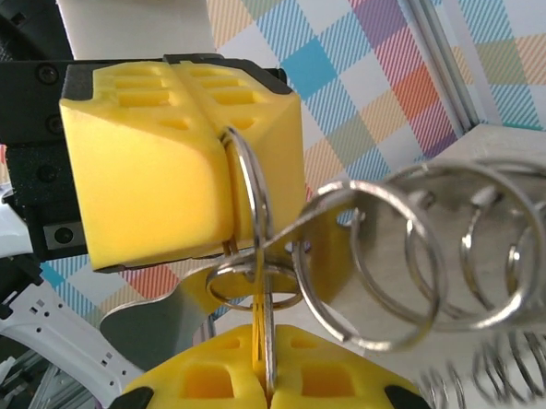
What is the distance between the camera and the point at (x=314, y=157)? about 77.8 cm
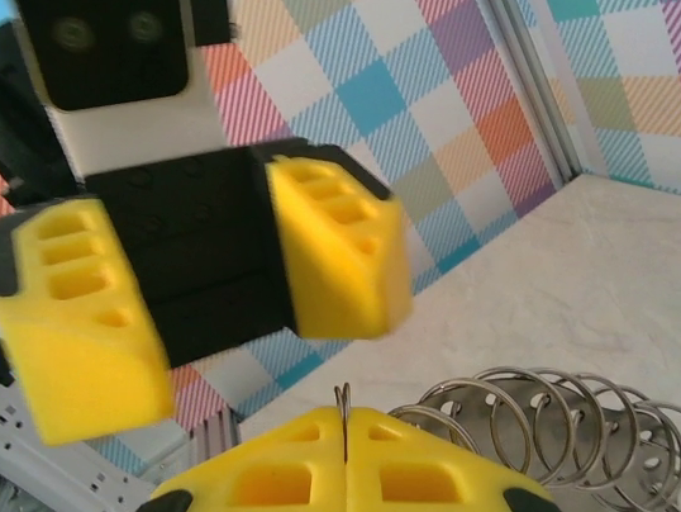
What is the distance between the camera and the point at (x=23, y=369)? about 9.2 cm
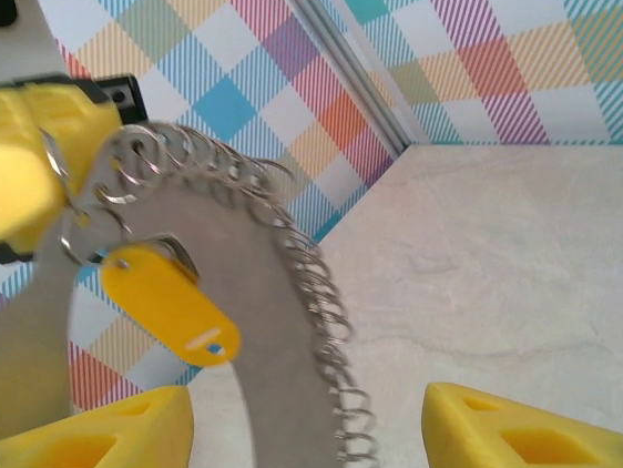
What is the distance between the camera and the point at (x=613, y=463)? about 6.1 cm
